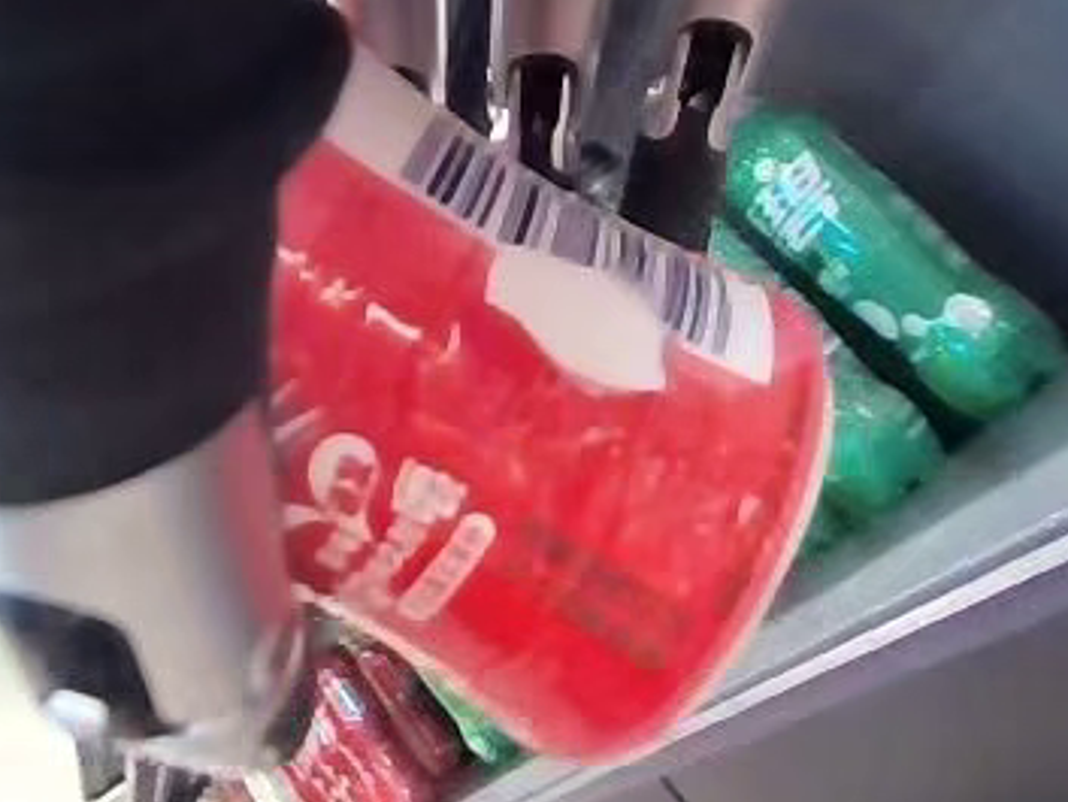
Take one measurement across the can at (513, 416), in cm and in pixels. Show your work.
True size ≈ 5.0 cm
Opposite edges: (384, 641), (626, 221)
Apparent size = √((626 - 384)² + (641 - 221)²) = 485 px
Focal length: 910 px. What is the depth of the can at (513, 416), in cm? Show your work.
Distance = focal length · true size / apparent size = 910 · 5.0 / 485 = 9.4 cm
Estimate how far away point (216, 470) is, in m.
0.070
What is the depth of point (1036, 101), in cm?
39.3
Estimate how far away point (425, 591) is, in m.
0.089
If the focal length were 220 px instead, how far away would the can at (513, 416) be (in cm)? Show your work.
Distance = focal length · true size / apparent size = 220 · 5.0 / 485 = 2.3 cm
